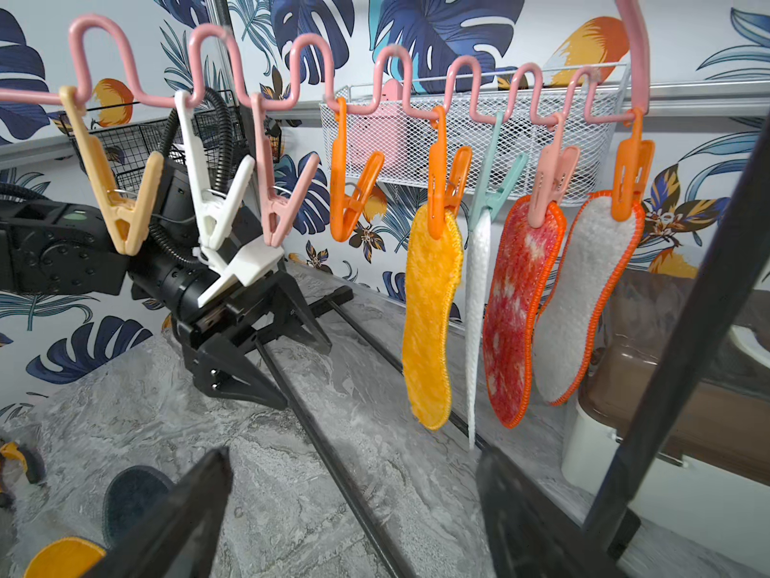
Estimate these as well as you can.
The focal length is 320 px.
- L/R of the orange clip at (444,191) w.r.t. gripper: right
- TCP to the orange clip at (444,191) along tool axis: 147 mm
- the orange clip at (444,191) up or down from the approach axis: up
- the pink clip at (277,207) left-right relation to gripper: left
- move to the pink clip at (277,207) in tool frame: left 48 mm / up 39 mm / forward 130 mm
